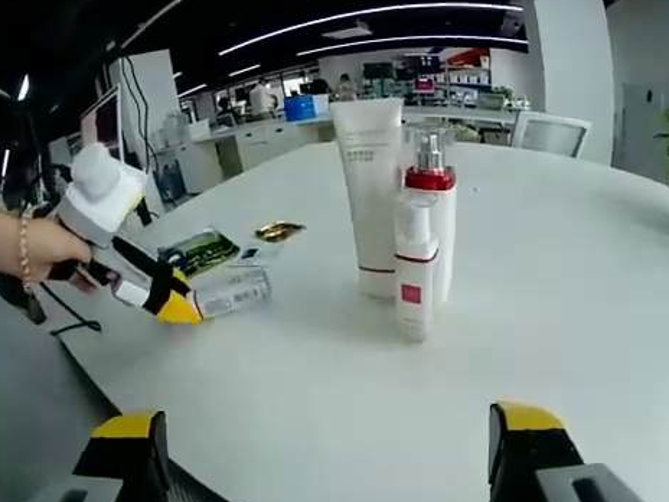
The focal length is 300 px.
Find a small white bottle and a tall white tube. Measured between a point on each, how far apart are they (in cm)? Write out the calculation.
Small white bottle: at (414, 243), depth ≈ 19.7 cm
Tall white tube: at (366, 126), depth ≈ 22.0 cm
Gap across the image ≈ 10.1 cm
Depth gap = 22.0 - 19.7 = 2.3 cm
Straight-line distance = sqrt(gap across the image^2 + depth gap^2) = sqrt(10.1^2 + 2.3^2) = 10.4 cm
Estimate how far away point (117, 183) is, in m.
0.197
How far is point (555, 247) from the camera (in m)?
0.327
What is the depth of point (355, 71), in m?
4.550
